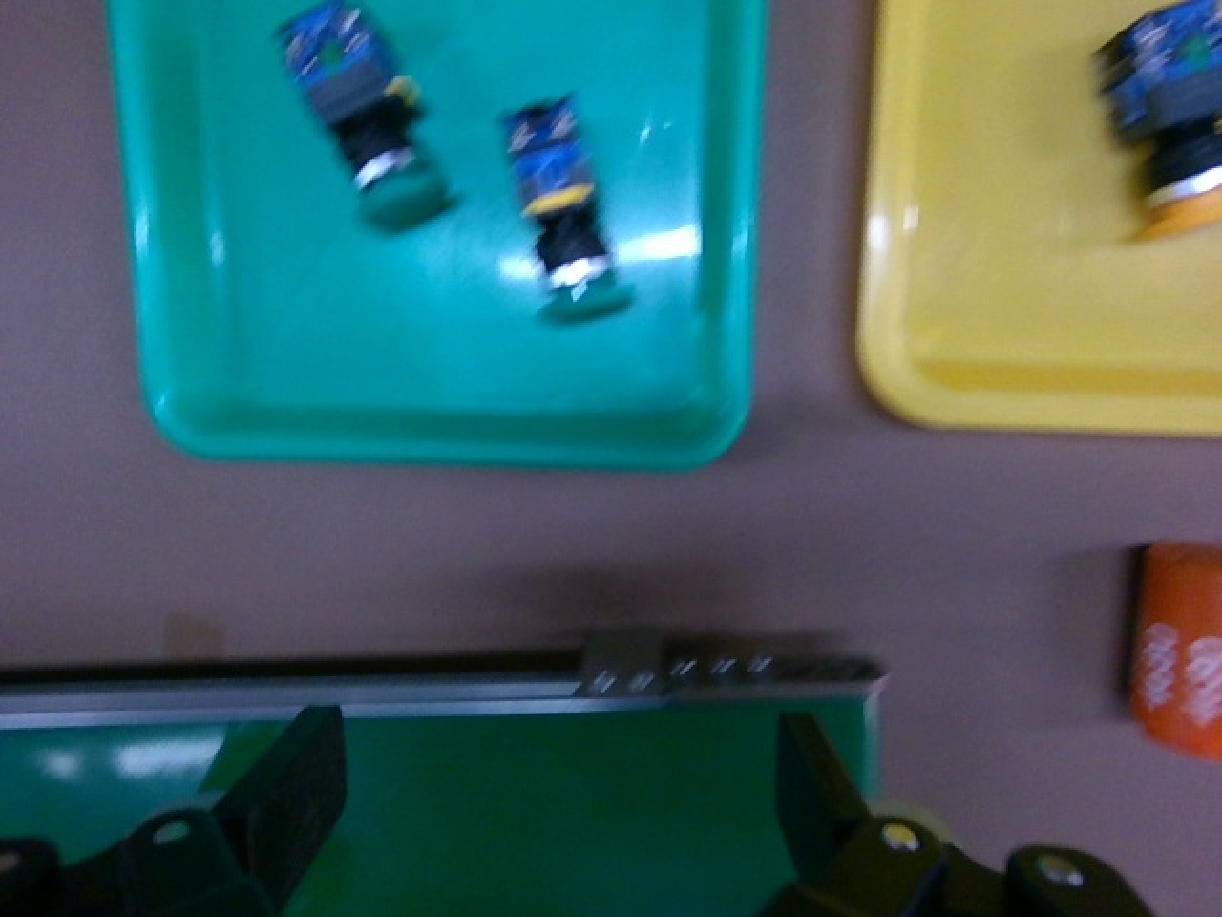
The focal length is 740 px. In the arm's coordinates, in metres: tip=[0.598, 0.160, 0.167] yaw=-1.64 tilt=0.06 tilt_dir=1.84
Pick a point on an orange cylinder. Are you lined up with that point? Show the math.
Orange cylinder: pixel (1180, 644)
Going straight down, the gripper lands at: (611, 541)
Error right in the image ~ 0.235 m
Error up in the image ~ -0.038 m
Image right, in the arm's axes = (cos(yaw), sin(yaw)) = (cos(-1.64), sin(-1.64)) = (-0.069, -0.998)
Image up, in the arm's axes = (-sin(yaw), cos(yaw)) = (0.998, -0.069)
Move = error right * image right + error up * image up = 0.235 * (-0.069, -0.998) + (-0.038) * (0.998, -0.069) = (-0.054, -0.232) m
Goal = tip + move = (0.598, 0.160) + (-0.054, -0.232) = (0.544, -0.072) m
Distance to move = sqrt((-0.054)**2 + (-0.232)**2) = 0.238 m
Lined up (within 0.02 m)? 0.238 >= 0.02, so no
